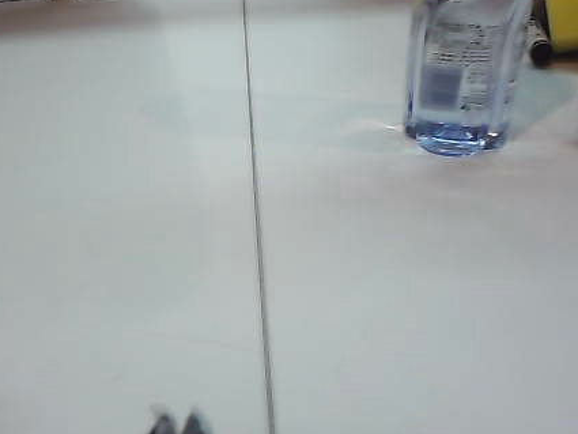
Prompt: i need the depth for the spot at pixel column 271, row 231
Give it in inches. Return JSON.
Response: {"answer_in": 13.2}

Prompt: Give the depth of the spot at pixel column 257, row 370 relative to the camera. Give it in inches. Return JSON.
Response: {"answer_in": 10.4}

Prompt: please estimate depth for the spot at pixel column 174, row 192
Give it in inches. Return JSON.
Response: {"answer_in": 14.4}

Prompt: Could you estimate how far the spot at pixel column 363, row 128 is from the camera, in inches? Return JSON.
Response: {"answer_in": 16.4}

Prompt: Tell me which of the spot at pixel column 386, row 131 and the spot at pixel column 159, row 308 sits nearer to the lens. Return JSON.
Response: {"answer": "spot at pixel column 159, row 308"}

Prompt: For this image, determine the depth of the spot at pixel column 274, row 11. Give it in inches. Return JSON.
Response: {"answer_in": 23.3}

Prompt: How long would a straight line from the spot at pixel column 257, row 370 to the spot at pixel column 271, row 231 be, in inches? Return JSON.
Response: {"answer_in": 3.6}

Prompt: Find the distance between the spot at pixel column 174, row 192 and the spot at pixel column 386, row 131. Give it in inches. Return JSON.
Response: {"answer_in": 5.8}

